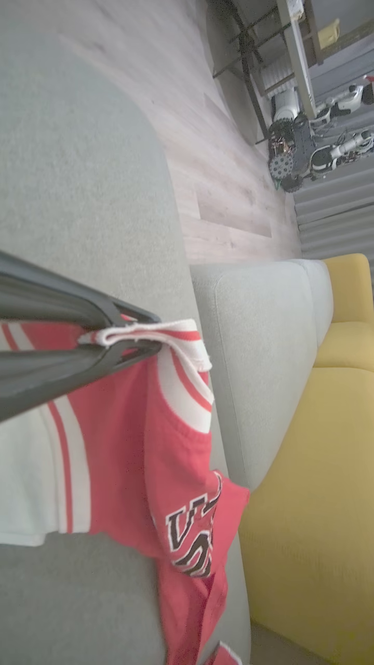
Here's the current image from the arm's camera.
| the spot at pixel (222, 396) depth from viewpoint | 55 centimetres |
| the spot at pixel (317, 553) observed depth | 50 centimetres |
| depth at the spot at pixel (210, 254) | 121 centimetres |
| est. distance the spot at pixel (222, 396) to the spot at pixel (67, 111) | 51 centimetres |
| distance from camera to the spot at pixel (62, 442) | 15 centimetres |
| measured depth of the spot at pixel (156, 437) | 13 centimetres |
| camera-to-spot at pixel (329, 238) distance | 297 centimetres |
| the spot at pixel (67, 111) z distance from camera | 23 centimetres |
